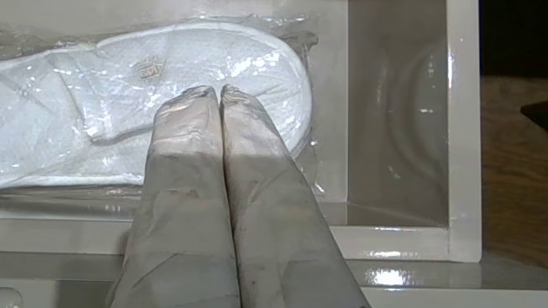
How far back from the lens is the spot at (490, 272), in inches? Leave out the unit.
8.3
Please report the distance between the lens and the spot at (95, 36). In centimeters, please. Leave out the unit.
36.2
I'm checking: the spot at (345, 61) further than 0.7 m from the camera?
nope
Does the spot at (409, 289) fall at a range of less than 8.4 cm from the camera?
nope
